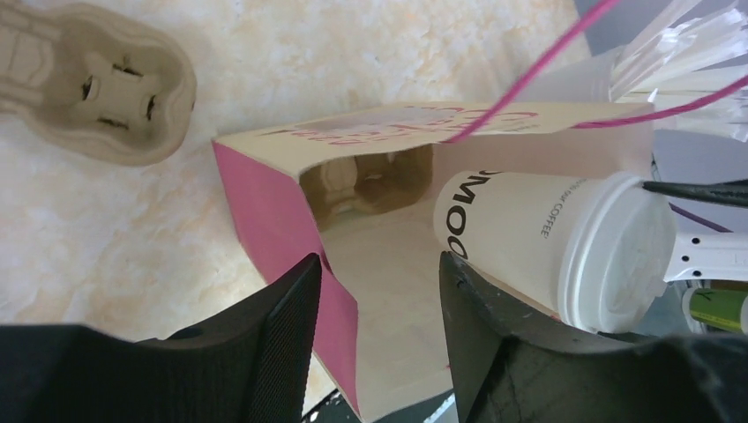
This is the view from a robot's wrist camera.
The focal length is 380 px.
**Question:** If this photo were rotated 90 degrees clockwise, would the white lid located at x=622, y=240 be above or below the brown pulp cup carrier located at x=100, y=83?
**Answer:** Below.

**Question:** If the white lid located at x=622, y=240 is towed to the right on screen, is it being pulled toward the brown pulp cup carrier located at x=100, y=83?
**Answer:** No.

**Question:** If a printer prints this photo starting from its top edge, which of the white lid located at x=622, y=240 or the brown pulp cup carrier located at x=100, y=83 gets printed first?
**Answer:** The brown pulp cup carrier.

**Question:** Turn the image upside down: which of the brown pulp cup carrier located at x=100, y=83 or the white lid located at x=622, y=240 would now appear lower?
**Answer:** The brown pulp cup carrier.

